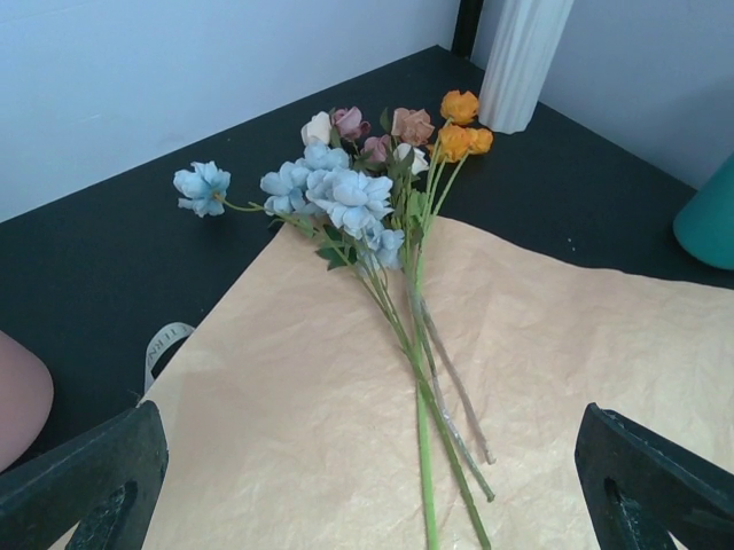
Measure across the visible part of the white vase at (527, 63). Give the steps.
Physical span ≈ 7.6 cm
Edges: (491, 51), (547, 70)
Apparent span = √((547 - 491)² + (70 - 51)²) = 59 px
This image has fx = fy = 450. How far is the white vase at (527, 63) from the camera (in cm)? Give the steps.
Depth = focal length × physical span / apparent span = 450 × 7.6 / 59 = 58.0 cm
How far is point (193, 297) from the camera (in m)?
0.463
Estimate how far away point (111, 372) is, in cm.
40.8
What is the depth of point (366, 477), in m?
0.362
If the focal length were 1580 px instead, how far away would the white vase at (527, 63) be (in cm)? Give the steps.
Depth = focal length × physical span / apparent span = 1580 × 7.6 / 59 = 203.5 cm
